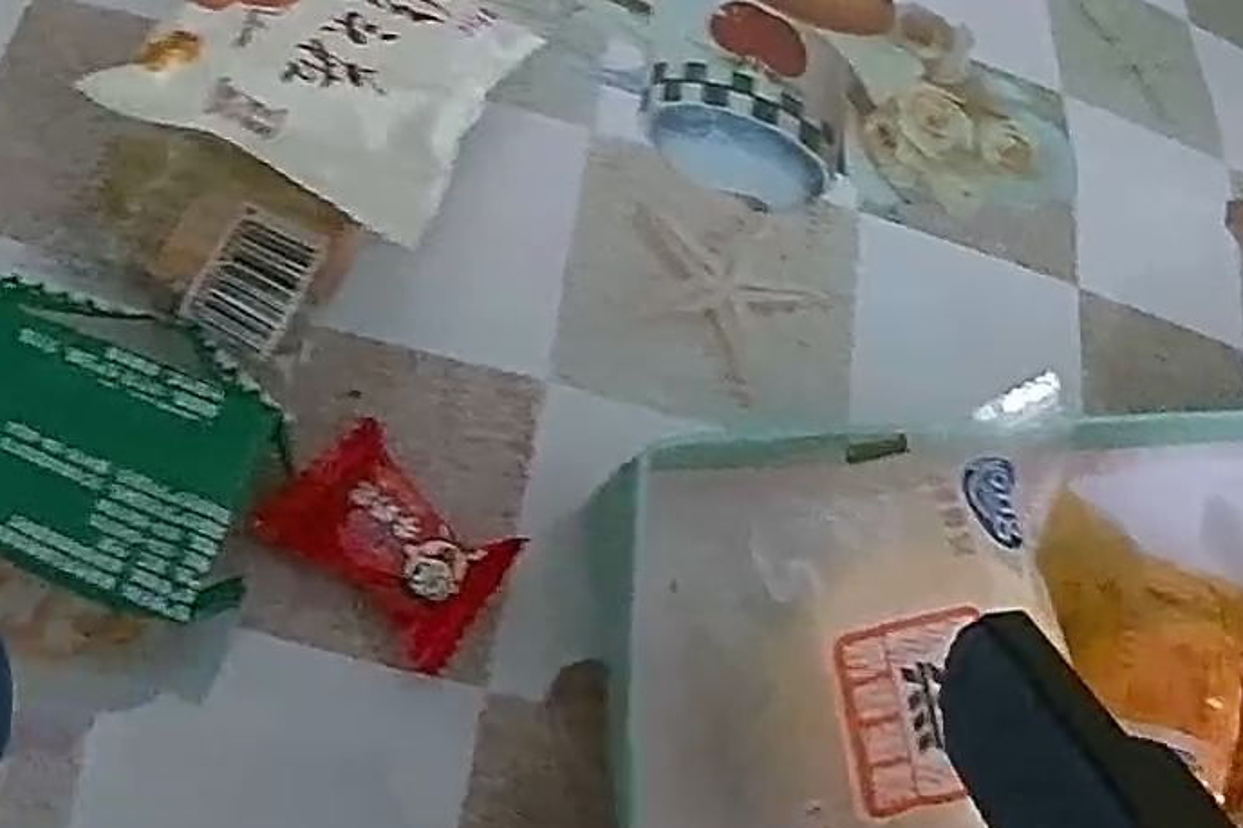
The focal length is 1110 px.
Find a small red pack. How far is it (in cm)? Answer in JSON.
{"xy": [394, 545], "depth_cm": 18.4}
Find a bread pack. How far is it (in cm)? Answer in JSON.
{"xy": [891, 689], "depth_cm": 14.8}
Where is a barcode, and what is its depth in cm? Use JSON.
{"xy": [255, 290], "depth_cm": 19.6}
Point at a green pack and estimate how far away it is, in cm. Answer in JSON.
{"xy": [42, 445], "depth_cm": 17.1}
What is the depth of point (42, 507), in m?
0.17
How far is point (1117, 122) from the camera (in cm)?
28.0
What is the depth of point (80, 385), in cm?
17.7
